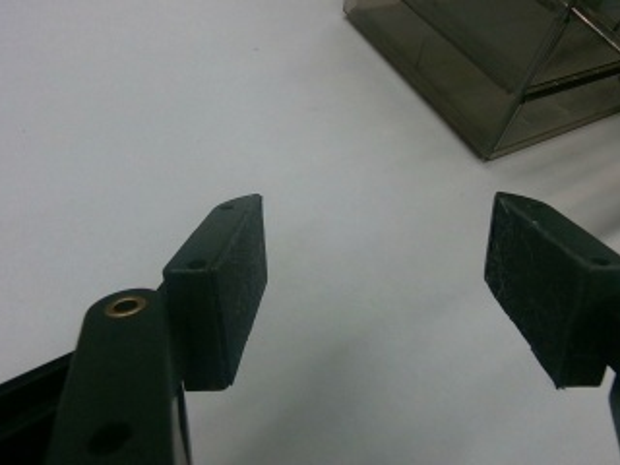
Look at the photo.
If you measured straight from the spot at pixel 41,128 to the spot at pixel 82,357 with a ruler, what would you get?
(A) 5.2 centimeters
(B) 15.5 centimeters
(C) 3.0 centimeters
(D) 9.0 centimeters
B
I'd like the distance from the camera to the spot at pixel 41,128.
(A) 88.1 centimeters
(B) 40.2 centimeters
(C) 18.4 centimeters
C
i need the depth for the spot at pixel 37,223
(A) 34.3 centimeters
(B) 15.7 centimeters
B
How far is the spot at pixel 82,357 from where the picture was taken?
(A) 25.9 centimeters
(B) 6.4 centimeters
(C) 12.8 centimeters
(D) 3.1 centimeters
B
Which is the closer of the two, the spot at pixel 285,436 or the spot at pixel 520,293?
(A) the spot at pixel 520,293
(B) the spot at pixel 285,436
A
